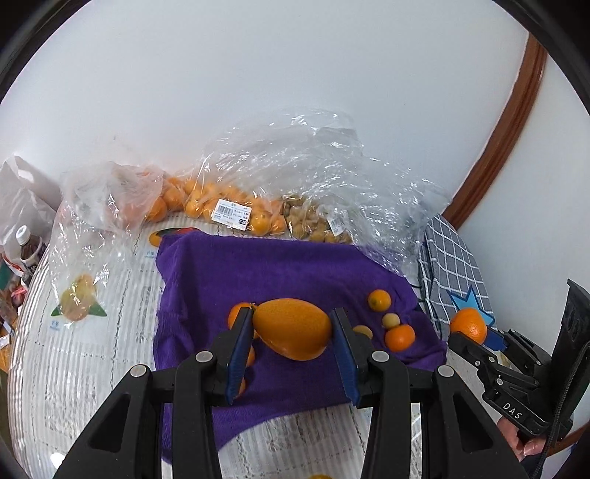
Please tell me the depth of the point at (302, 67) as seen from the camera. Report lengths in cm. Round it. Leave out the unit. 27
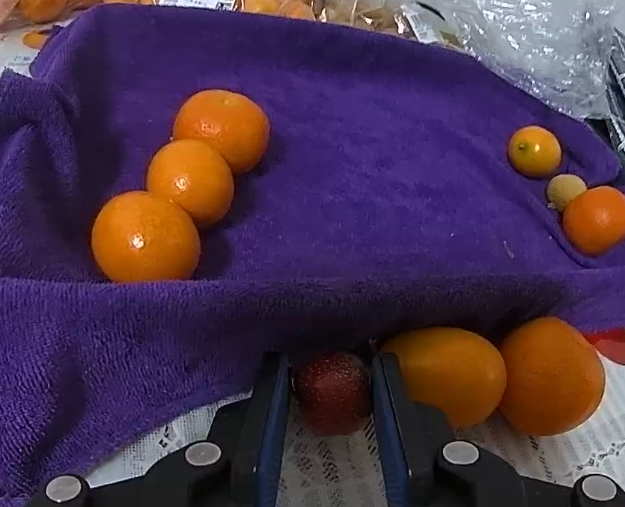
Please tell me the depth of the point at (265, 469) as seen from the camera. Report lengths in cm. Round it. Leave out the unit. 8
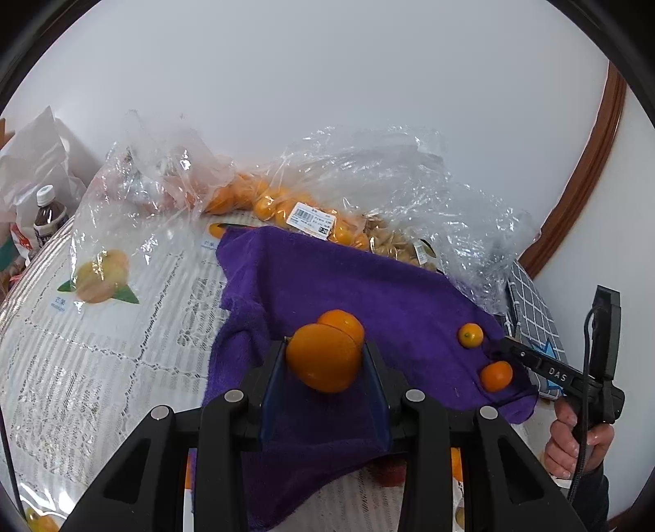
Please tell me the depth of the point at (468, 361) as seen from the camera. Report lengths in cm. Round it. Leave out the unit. 26
